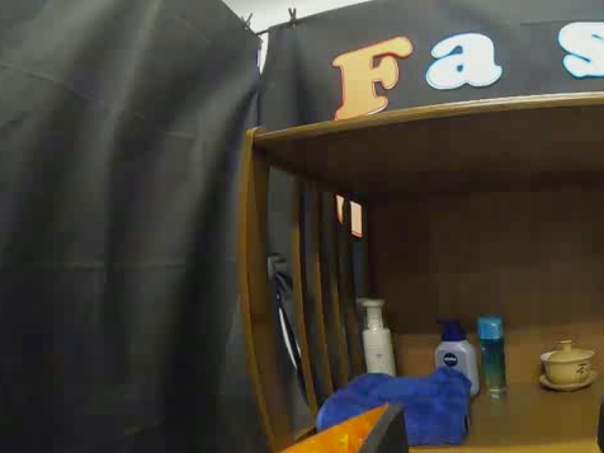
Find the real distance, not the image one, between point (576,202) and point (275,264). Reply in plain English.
The vector from point (576,202) to point (275,264) has a length of 906 mm.

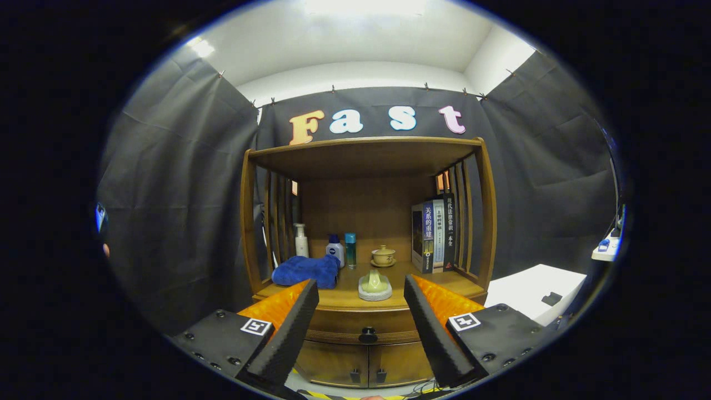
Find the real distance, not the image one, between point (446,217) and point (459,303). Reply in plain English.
The vector from point (446,217) to point (459,303) has a length of 460 mm.

